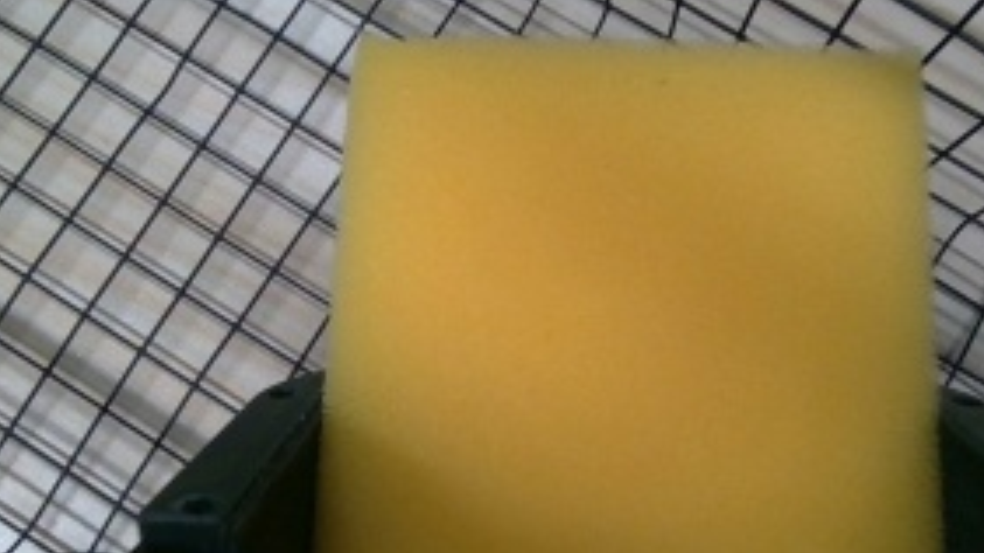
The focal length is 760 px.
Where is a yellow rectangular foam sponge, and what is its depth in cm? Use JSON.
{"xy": [632, 544], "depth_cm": 8.1}
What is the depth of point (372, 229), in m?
0.084
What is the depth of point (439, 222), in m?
0.084
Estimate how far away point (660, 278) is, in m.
0.084
